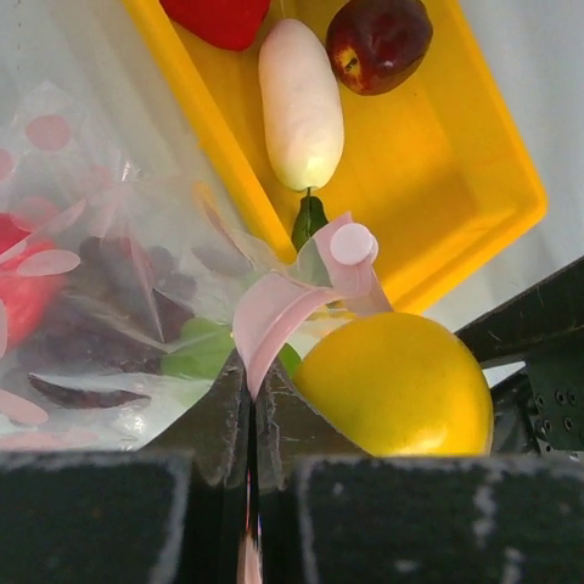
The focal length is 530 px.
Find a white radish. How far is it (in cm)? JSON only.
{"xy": [303, 102], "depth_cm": 37.1}
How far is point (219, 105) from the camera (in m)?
0.400
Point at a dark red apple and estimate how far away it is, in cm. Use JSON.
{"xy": [378, 37], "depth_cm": 38.7}
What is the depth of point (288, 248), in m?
0.352
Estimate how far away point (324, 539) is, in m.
0.031
